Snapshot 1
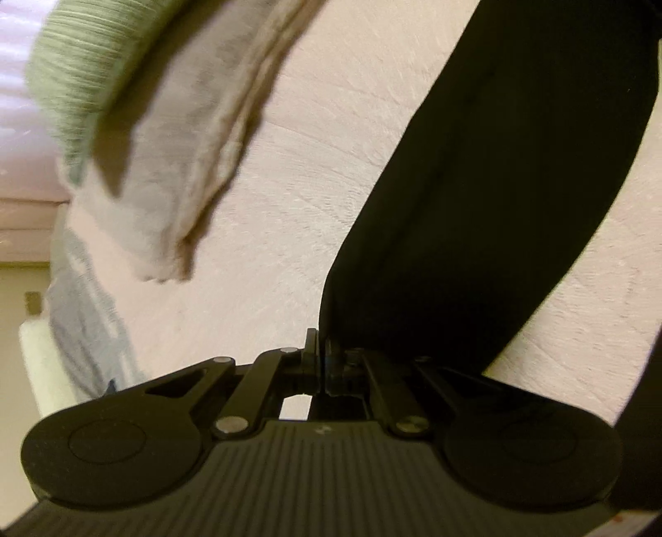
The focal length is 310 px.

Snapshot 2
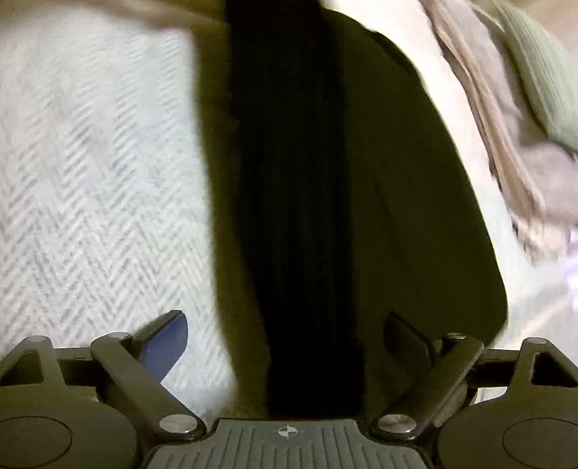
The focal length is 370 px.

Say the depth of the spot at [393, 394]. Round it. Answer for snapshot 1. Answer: 8 cm
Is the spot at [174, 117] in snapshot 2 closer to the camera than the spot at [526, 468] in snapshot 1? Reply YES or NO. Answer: NO
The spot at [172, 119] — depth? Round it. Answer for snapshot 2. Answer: 17 cm
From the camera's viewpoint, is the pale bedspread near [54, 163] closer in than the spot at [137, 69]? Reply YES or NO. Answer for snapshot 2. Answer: YES
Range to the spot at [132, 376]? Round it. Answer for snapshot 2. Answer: 7 cm
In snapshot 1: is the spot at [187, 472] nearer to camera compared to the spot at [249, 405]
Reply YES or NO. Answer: YES
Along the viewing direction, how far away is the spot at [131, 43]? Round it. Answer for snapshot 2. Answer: 16 cm
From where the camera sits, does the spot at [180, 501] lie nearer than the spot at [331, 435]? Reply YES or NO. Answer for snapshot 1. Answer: YES
